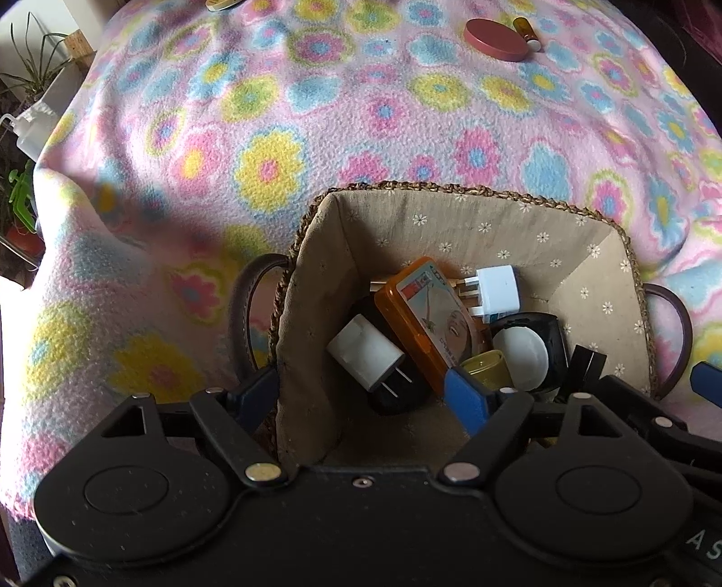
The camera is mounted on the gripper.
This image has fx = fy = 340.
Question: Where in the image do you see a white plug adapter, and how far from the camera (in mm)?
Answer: (497, 289), 234 mm

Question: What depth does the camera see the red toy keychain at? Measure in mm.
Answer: not visible

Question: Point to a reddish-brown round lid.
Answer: (497, 32)

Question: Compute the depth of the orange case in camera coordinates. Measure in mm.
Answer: 211 mm

